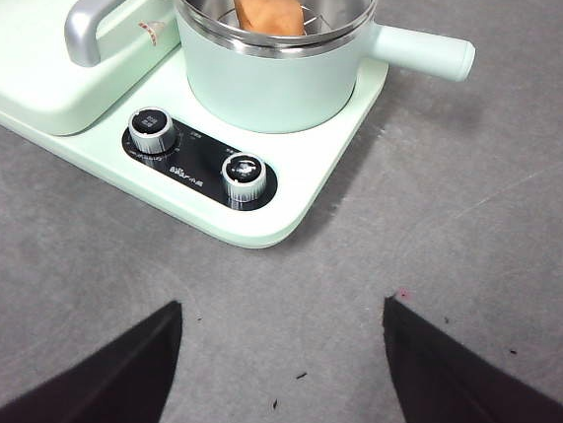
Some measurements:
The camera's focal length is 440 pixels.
pixel (352, 38) z-depth: 0.318 m.
sensor-to-pixel (405, 140) distance: 0.449 m.
camera range to pixel (199, 371): 0.323 m.
est. distance pixel (352, 38) to pixel (246, 282): 0.202 m.
camera depth of pixel (131, 114): 0.371 m.
